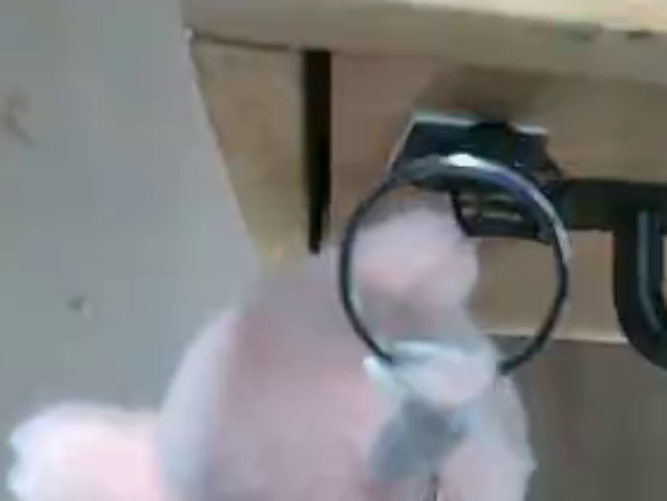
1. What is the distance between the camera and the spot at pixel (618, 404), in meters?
Looks like 0.419 meters.
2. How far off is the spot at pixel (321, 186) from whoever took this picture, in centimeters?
Depth: 18.5 centimeters.
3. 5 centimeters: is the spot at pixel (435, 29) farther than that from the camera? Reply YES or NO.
YES
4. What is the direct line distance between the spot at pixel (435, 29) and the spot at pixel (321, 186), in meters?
approx 0.082 meters
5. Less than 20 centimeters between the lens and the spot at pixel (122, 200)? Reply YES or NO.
NO
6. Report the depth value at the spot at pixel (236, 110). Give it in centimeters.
Roughly 13.7 centimeters.
